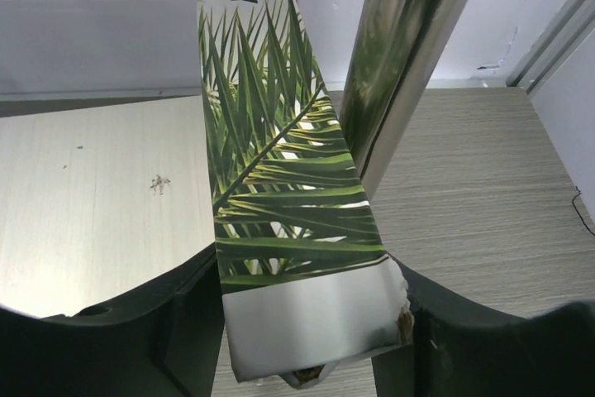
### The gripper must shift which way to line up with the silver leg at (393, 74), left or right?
right

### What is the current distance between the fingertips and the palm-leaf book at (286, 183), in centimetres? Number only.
6.1

